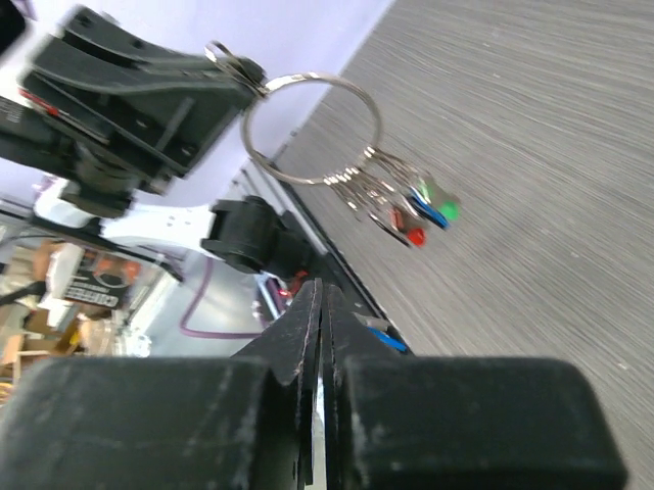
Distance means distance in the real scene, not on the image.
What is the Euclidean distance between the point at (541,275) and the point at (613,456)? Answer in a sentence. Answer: A string stretched from the point at (541,275) to the point at (613,456) would measure 36.8 centimetres.
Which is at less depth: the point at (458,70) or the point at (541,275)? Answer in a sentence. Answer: Between the point at (541,275) and the point at (458,70), the nearer to the camera turns out to be the point at (541,275).
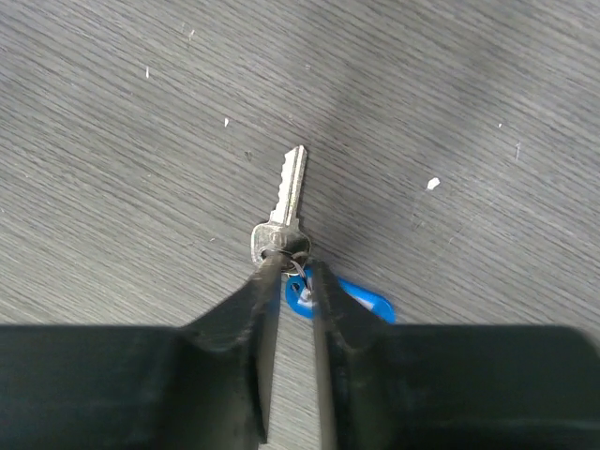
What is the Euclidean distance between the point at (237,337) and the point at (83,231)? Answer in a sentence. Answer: A string stretched from the point at (237,337) to the point at (83,231) would measure 13.1 centimetres.
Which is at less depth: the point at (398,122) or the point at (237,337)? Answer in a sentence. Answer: Between the point at (237,337) and the point at (398,122), the nearer to the camera turns out to be the point at (237,337).
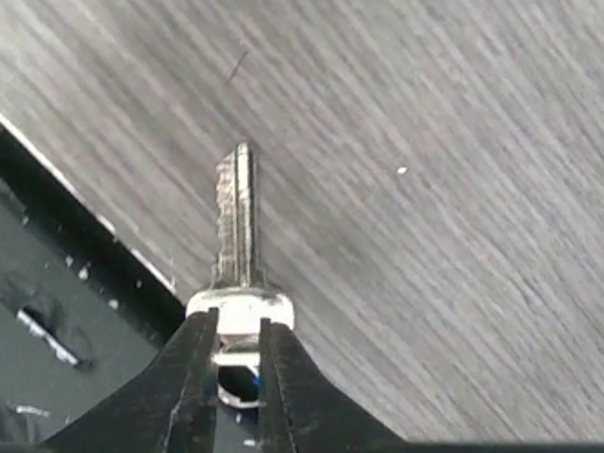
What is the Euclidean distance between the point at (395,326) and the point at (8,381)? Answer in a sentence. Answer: A string stretched from the point at (395,326) to the point at (8,381) would measure 9.5 centimetres.
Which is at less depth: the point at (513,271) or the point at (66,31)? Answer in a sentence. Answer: Between the point at (66,31) and the point at (513,271), the nearer to the camera turns out to be the point at (66,31).
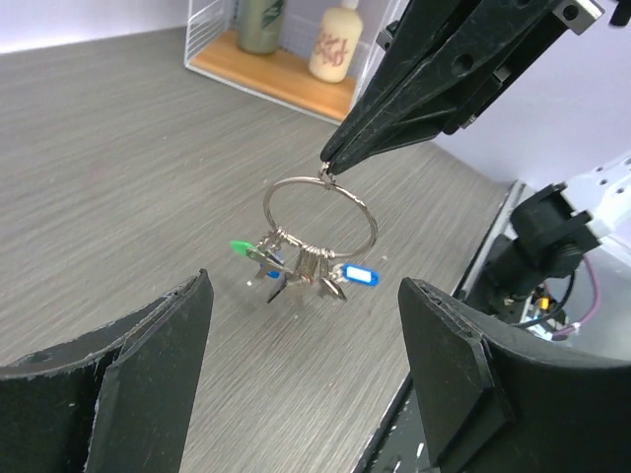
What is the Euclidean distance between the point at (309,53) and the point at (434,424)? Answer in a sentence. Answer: A string stretched from the point at (309,53) to the point at (434,424) would measure 83.2 centimetres.
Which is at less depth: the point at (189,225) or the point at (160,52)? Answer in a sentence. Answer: Between the point at (160,52) and the point at (189,225), the nearer to the camera turns out to be the point at (189,225).
